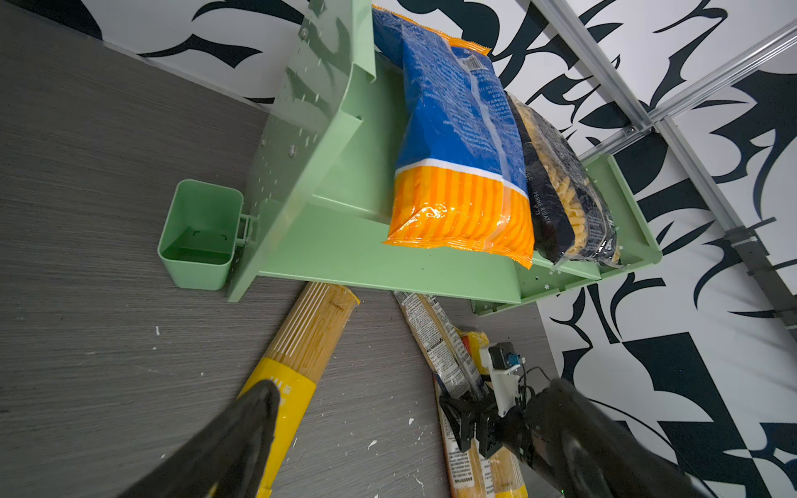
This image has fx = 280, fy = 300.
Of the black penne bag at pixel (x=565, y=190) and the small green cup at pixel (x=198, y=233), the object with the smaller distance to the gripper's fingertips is the black penne bag.
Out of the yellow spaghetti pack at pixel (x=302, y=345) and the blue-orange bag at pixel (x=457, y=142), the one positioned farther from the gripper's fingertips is the yellow spaghetti pack.
